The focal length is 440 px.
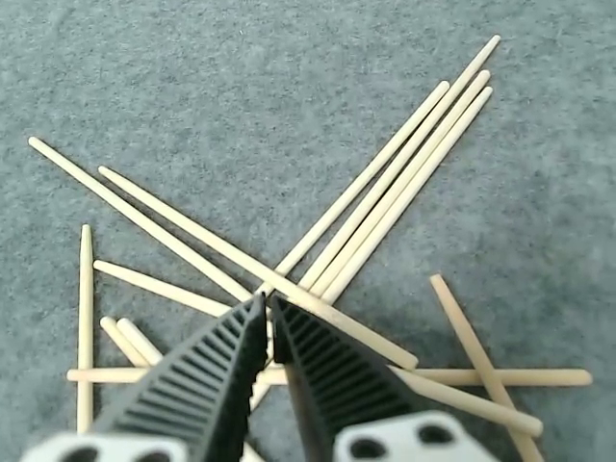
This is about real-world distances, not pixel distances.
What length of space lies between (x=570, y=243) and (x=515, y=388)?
61 mm

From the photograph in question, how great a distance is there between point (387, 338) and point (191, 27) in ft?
0.654

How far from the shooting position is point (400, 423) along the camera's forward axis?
7.6cm

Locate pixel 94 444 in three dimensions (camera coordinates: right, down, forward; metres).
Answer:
(-0.034, 0.036, 0.072)

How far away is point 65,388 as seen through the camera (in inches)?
6.50

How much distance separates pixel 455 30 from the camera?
22.2 centimetres

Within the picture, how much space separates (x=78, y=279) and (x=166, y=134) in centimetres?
7.9

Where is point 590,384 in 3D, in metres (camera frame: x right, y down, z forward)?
(0.100, 0.054, 0.150)

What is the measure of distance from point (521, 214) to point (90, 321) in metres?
0.177

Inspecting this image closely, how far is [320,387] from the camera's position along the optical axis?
0.091 m

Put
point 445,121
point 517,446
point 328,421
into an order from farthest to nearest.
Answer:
point 445,121 → point 517,446 → point 328,421

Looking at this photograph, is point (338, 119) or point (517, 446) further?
point (338, 119)

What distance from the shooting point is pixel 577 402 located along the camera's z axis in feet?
0.487

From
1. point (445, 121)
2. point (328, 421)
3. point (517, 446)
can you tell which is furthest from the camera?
point (445, 121)

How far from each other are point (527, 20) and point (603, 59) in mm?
41

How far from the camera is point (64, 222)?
0.199 metres

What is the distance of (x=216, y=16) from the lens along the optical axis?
0.249 m

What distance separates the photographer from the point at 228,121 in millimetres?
213

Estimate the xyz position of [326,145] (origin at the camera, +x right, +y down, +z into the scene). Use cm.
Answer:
(1.3, -3.7, 20.0)

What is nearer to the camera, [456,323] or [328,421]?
[328,421]

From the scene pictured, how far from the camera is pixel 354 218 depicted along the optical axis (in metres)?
0.179

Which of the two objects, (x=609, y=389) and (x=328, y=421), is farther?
(x=609, y=389)

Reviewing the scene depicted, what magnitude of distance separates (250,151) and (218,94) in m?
0.041
